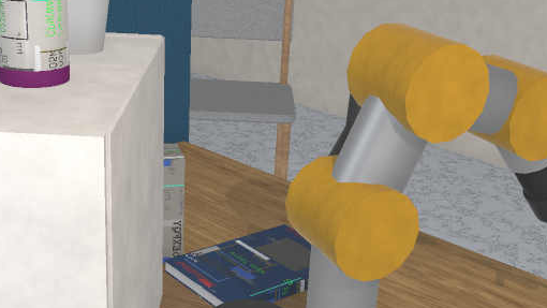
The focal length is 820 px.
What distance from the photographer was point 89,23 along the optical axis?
2.699ft

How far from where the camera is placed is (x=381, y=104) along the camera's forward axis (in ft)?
2.618

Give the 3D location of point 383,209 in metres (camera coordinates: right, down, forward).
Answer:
(0.106, 0.054, 0.789)

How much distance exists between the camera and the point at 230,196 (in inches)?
54.10

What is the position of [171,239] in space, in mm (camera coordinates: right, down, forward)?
(-142, 119, 1122)

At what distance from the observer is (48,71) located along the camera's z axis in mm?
708

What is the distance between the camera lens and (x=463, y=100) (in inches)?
31.03

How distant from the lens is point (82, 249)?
0.623m

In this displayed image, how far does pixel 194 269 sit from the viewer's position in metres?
1.083

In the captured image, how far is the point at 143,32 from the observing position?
1.482m

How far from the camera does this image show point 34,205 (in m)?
0.610
